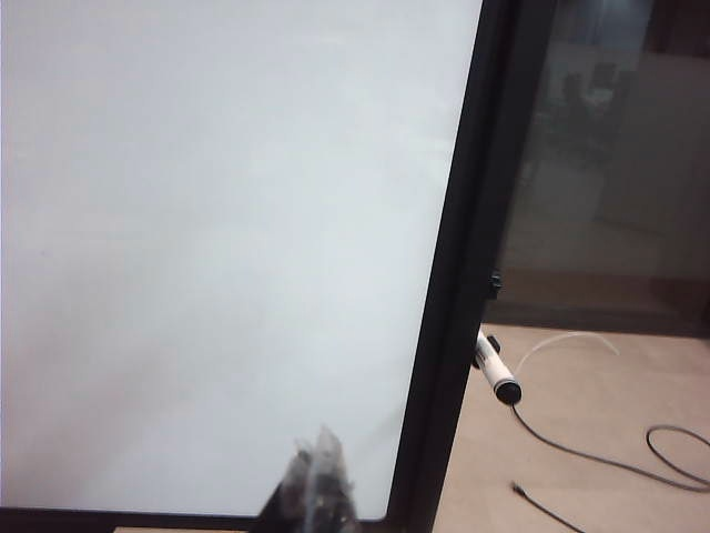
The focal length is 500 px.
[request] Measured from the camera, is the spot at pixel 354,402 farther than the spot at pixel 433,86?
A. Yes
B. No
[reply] A. Yes
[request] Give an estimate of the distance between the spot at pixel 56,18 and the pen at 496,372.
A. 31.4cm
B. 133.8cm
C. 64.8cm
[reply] A. 31.4cm
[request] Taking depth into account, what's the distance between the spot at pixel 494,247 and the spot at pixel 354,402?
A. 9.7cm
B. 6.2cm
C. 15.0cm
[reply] C. 15.0cm
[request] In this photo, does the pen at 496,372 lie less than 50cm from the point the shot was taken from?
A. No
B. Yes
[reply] B. Yes
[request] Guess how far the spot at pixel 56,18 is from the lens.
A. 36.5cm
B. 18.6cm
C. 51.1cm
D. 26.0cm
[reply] D. 26.0cm
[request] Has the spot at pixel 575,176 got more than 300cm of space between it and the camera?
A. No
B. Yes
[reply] A. No
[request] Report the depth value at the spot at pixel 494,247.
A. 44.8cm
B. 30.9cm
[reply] B. 30.9cm
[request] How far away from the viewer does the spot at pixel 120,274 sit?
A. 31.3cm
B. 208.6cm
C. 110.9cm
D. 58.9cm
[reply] A. 31.3cm
